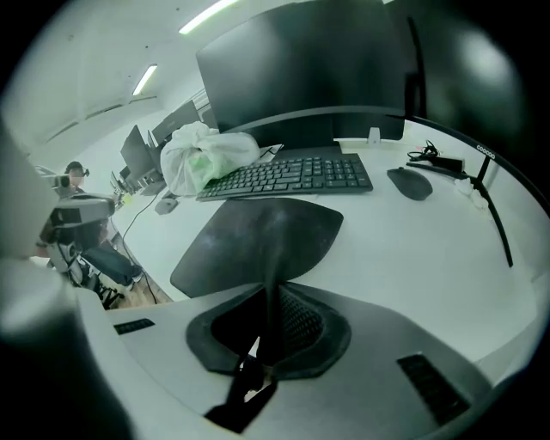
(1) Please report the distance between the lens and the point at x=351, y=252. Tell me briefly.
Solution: Estimated at 146mm.
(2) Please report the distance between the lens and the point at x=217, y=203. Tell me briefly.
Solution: Estimated at 307mm.
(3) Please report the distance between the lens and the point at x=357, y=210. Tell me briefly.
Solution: Estimated at 185mm.
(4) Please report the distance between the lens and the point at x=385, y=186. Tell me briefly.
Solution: Estimated at 205mm.
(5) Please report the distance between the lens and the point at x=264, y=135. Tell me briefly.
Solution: Estimated at 494mm.
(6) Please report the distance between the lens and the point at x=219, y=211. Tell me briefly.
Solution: Estimated at 274mm.
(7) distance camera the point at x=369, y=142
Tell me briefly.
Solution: Roughly 359mm.
